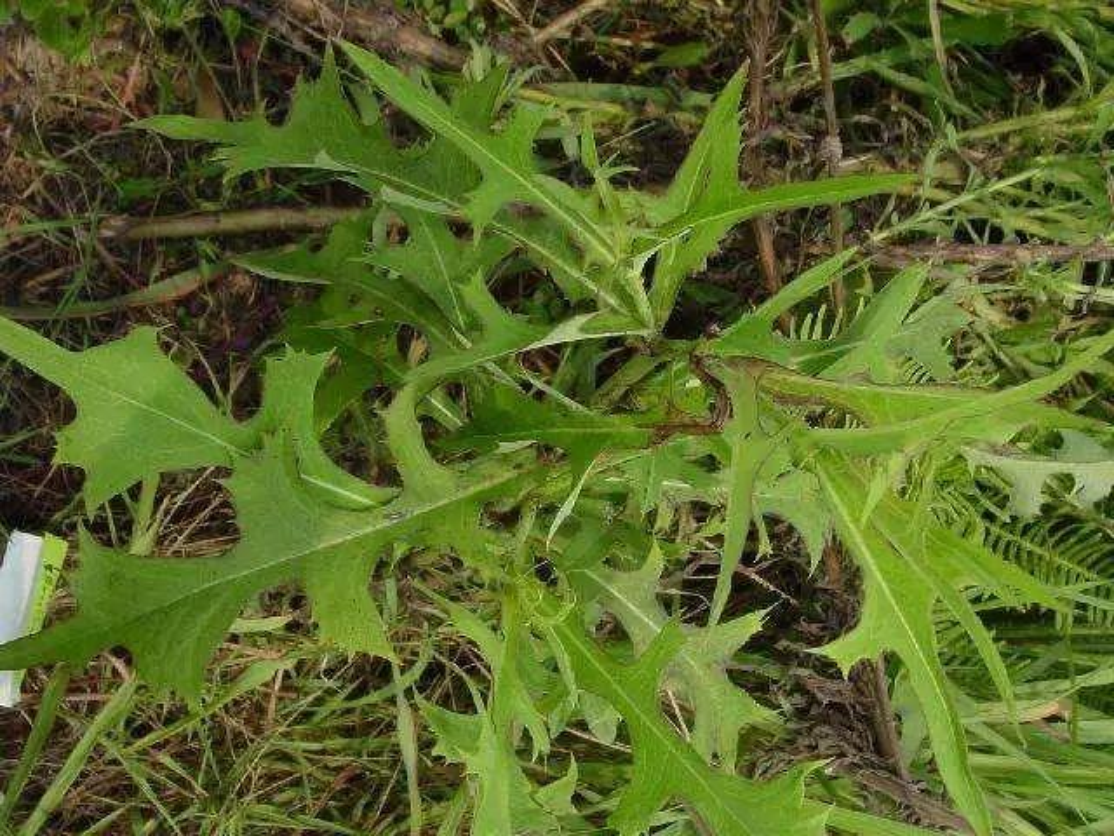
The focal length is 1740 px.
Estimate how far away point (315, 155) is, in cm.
92.2
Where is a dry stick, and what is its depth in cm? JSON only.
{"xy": [227, 223], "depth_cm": 112.7}
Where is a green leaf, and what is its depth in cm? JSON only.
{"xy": [489, 155], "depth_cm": 86.5}
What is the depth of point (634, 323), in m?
0.893
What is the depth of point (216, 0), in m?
1.119
